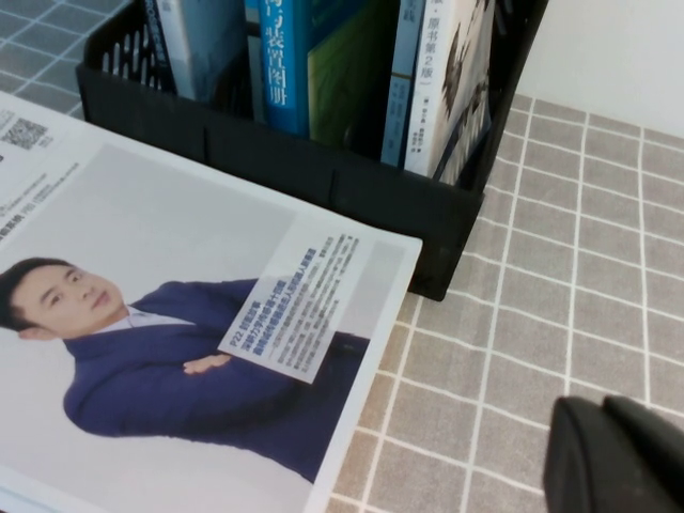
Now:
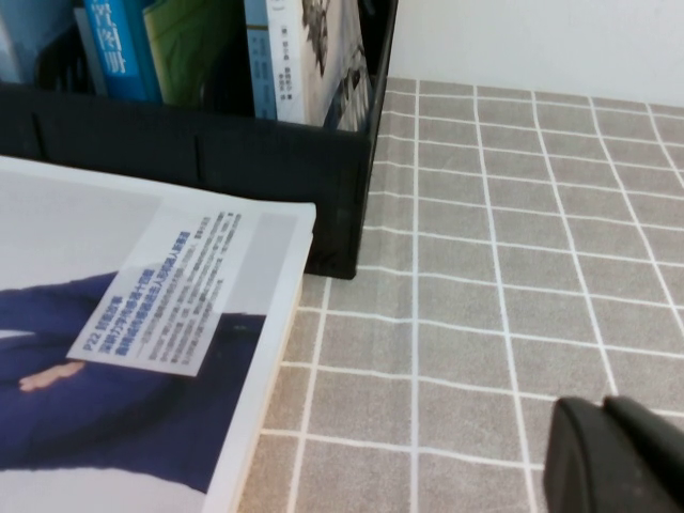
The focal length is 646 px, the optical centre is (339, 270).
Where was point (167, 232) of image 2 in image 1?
[298, 247]
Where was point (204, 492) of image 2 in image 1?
[312, 482]
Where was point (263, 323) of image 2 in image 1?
[367, 346]
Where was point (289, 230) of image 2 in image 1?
[397, 261]
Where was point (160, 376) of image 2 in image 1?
[285, 379]
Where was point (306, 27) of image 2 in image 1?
[444, 90]
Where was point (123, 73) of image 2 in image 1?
[283, 105]
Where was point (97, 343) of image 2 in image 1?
[240, 341]
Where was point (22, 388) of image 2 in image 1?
[185, 371]
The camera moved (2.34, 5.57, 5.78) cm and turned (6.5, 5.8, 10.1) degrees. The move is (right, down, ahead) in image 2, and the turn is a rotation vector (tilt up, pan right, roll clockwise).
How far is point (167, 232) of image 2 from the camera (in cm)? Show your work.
Match in image 1: (298, 247)
Lens distortion: small
Corrected for the turn = (298, 247) rotated by (-6.5, -5.8, -10.1) degrees = (235, 334)
Parallax in y = 334 - 232 = 102 px
Pixels from centre = 334 - 270 = 64 px
Depth = (focal length · move down - pixels from centre · move ahead) / parallax = (646 · 5.57 - 64 · 5.78) / 102 = (3598.22 - 369.92) / 102 = 3228.3 / 102 = 31.7 cm
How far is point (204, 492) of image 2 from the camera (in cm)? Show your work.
Match in image 1: (312, 482)
Lens distortion: small
Corrected for the turn = (312, 482) rotated by (-6.5, -5.8, -10.1) degrees = (290, 576)
Parallax in x = 290 - 204 = 86 px
Pixels from centre = 290 - 339 = -49 px
Depth = (focal length · move right - pixels from centre · move ahead) / parallax = (646 · 2.34 - (-49) · 5.78) / 86 = (1511.64 - (-283.22)) / 86 = 1794.86 / 86 = 20.9 cm
